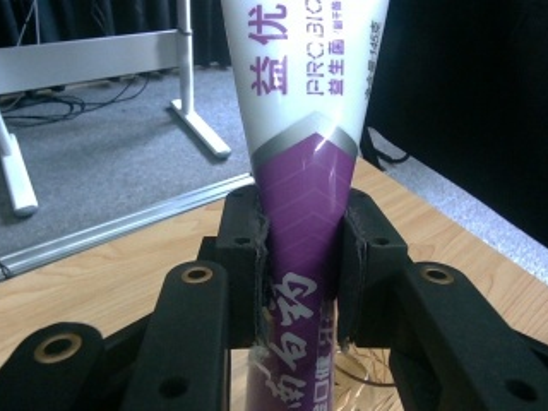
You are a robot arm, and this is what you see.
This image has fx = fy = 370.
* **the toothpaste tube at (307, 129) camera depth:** 8.4 cm
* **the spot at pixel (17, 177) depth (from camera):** 125.4 cm
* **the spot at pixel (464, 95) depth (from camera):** 123.7 cm
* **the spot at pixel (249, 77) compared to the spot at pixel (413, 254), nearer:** The spot at pixel (249, 77)
